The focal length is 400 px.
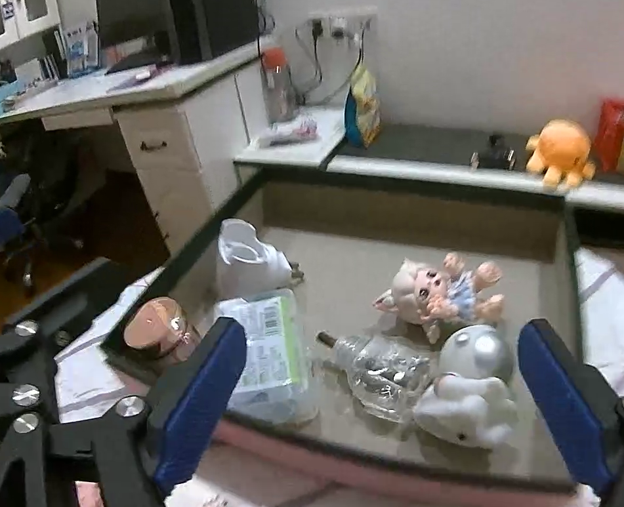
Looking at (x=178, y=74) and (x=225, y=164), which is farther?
(x=225, y=164)

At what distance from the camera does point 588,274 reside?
0.897ft

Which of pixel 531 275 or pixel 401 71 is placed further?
pixel 401 71

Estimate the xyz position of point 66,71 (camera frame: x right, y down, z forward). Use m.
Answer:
(-1.451, -0.965, 1.823)

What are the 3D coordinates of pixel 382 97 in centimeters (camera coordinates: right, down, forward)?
(22.7, -52.5, 127.4)

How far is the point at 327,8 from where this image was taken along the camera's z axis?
1.143 metres

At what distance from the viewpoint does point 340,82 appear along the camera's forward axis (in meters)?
1.288

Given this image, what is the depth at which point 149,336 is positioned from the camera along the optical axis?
0.789 feet

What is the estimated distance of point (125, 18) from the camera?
4.234 ft

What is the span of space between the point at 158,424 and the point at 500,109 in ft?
4.294

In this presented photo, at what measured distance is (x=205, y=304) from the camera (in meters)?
0.320

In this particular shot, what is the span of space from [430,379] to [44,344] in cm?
21.5

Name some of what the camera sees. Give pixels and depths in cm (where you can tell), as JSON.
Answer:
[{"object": "green label", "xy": [270, 345], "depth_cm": 24.6}, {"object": "doll", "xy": [441, 294], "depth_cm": 24.7}, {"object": "white vase", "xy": [247, 256], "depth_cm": 30.5}, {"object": "clear glass bottle", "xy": [381, 372]}, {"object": "round pink tin", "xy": [159, 326], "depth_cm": 24.4}]

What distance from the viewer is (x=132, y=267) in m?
1.612

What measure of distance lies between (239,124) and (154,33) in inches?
22.36

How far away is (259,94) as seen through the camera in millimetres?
1260

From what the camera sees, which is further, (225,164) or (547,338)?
(225,164)

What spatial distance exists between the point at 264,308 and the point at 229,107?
1.022 m
